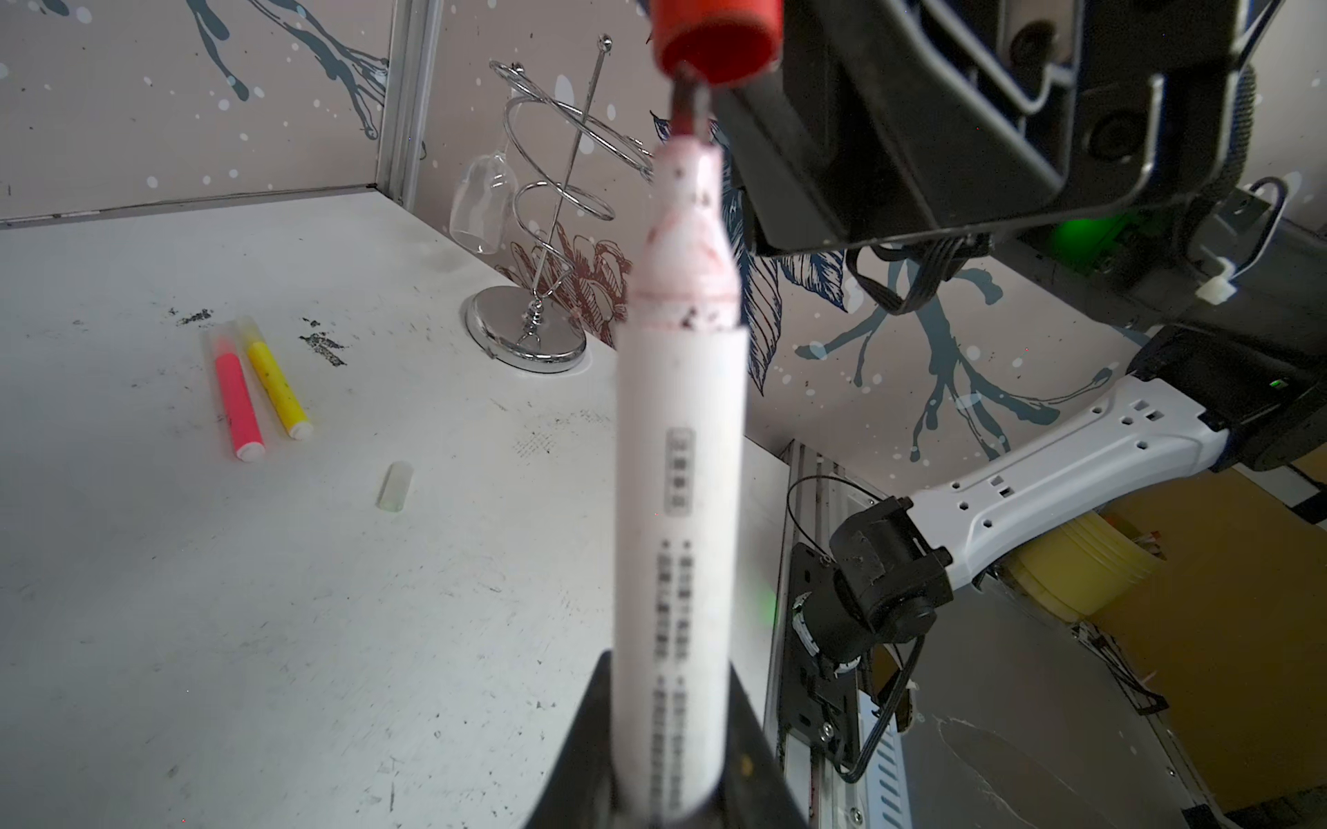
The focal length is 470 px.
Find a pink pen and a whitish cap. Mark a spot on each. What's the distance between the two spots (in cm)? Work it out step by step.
Pink pen: at (239, 402), depth ≈ 34.2 cm
Whitish cap: at (393, 486), depth ≈ 36.4 cm
Gap in the image plane ≈ 11.8 cm
Depth gap = 36.4 − 34.2 = 2.2 cm
Straight-line distance = √(gap in the image plane² + depth gap²) = √(11.8² + 2.2²) = 12.0 cm
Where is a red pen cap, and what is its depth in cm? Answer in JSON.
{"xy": [714, 32], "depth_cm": 5.5}
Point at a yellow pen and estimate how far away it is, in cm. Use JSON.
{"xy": [277, 388], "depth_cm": 36.3}
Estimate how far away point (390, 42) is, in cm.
62.6
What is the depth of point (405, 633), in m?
0.298
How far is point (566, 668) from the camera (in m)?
0.328
